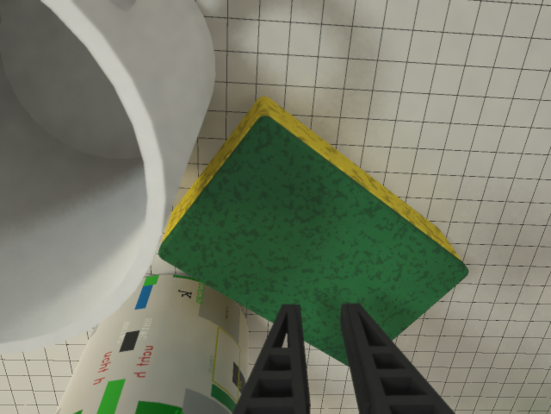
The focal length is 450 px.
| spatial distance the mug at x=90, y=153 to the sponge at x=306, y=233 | 92mm |
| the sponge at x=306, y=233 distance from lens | 166mm |
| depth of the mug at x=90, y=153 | 180mm |
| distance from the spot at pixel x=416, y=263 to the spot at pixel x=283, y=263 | 52mm |
